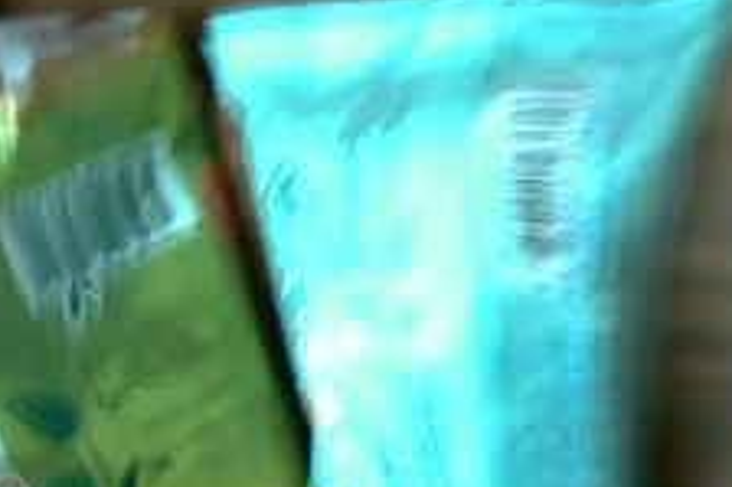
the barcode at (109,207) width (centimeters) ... 1.9
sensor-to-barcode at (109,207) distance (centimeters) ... 18.5
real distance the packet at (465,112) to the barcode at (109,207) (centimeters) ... 7.1
